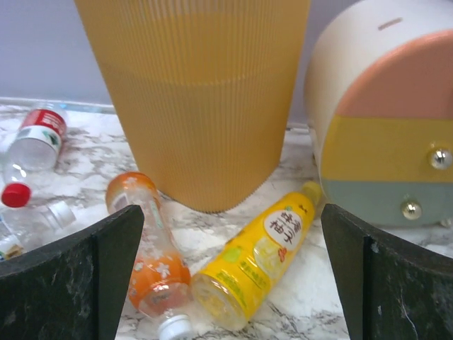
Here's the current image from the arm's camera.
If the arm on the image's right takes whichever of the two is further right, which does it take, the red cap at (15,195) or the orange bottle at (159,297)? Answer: the orange bottle
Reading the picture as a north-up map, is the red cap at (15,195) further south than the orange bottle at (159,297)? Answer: no
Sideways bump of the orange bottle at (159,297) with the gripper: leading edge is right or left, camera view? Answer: left
